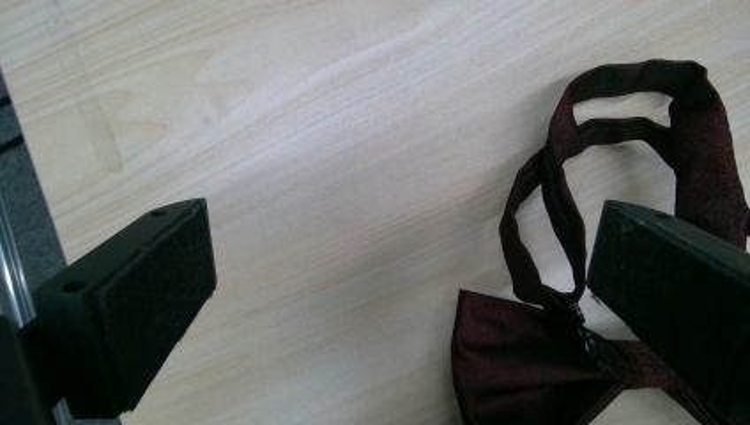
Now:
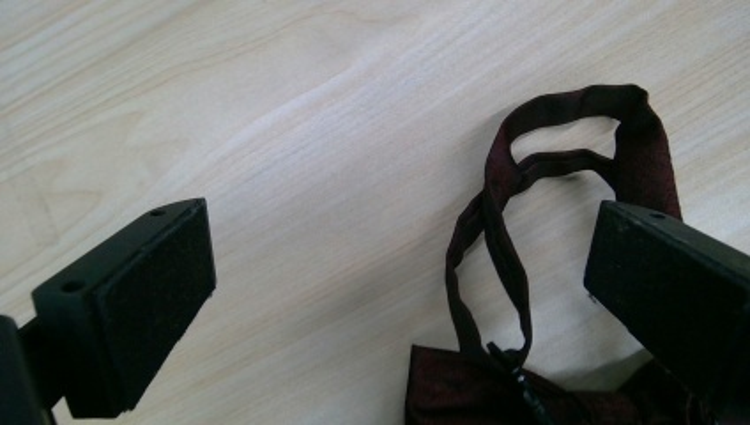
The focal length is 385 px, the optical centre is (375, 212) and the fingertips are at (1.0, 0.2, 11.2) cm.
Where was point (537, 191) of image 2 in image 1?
[589, 156]
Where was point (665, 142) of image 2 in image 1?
[724, 114]
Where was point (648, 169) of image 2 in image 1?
[703, 140]
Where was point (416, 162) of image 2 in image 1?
[476, 120]
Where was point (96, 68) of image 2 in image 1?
[169, 4]
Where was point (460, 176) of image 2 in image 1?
[517, 136]
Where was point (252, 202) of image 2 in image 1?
[315, 145]
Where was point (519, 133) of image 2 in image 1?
[577, 100]
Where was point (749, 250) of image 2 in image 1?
out of view
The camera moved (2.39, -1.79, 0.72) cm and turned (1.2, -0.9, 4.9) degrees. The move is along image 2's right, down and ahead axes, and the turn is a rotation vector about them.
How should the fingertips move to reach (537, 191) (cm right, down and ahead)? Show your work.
Same point in image 1: (589, 156)
Lens distortion: small
Corrected for the turn = (589, 156) rotated by (-1.2, 0.9, -4.9) degrees = (591, 145)
Shift in x = 591 − 537 = 54 px
Pixels from centre = 591 − 375 = 216 px
Depth = (focal length × move right − pixels from centre × move ahead) / shift = (385 × 2.39 − 216 × 0.72) / 54 = (920.15 − 155.52) / 54 = 764.63 / 54 = 14.2 cm
Right of the camera = (x − centre x) × depth / focal length = (537 − 375) × 14.2 / 385 = 6.0 cm
Down from the camera = (y − centre y) × depth / focal length = (191 − 212) × 14.2 / 385 = -0.8 cm
Offset = (right, down, depth) − fingertips = (6.0, -0.8, 14.2) − (1.0, 0.2, 11.2) = (5.0, -1.0, 3.0) cm
If I closed now, would that point be between the fingertips? no
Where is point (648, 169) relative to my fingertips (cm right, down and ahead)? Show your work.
Same point in image 1: (703, 140)
Lens distortion: small
Corrected for the turn = (703, 140) rotated by (-1.2, 0.9, -4.9) degrees = (705, 119)
Shift in x = 705 − 648 = 57 px
Pixels from centre = 705 − 375 = 330 px
Depth = (focal length × move right − pixels from centre × move ahead) / shift = (385 × 2.39 − 330 × 0.72) / 57 = (920.15 − 237.6) / 57 = 682.55 / 57 = 12.0 cm
Right of the camera = (x − centre x) × depth / focal length = (648 − 375) × 12.0 / 385 = 8.5 cm
Down from the camera = (y − centre y) × depth / focal length = (169 − 212) × 12.0 / 385 = -1.3 cm
Offset = (right, down, depth) − fingertips = (8.5, -1.3, 12.0) − (1.0, 0.2, 11.2) = (7.5, -1.5, 0.8) cm
If I closed now, would that point be between the fingertips? no
